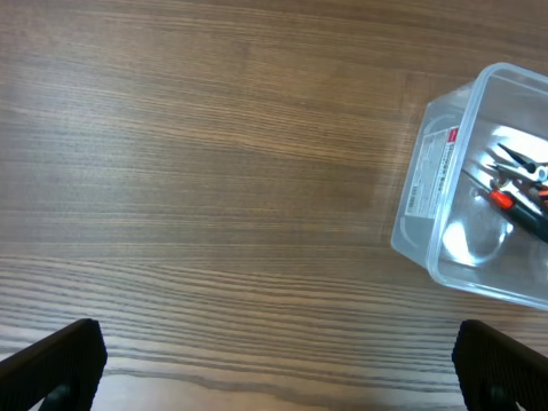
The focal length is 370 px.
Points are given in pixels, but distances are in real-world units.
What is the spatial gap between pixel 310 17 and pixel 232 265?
0.25m

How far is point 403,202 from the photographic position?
37.8 cm

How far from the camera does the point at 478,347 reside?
0.275 ft

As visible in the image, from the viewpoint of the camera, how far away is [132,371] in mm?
365

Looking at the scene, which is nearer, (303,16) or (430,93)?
(303,16)

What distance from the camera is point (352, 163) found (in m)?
0.38

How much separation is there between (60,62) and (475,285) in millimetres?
411

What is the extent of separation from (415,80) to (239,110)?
0.607 feet

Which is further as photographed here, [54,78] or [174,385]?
[174,385]

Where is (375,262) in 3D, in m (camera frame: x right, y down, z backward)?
(0.108, 0.060, -0.390)

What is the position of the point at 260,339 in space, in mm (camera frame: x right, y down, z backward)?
(-14, 137, -380)

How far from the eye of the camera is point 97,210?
0.35 m

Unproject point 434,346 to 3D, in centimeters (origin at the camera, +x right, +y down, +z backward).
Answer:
(17.9, 15.7, -40.9)

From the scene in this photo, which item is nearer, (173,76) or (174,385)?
(173,76)

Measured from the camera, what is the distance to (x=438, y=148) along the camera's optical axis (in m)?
0.32

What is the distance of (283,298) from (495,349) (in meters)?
0.31

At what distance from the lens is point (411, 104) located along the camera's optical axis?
0.38 meters

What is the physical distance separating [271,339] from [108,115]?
0.27m

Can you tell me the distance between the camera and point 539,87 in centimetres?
30.3

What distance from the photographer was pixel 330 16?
0.36 m

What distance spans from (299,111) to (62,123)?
0.717 ft
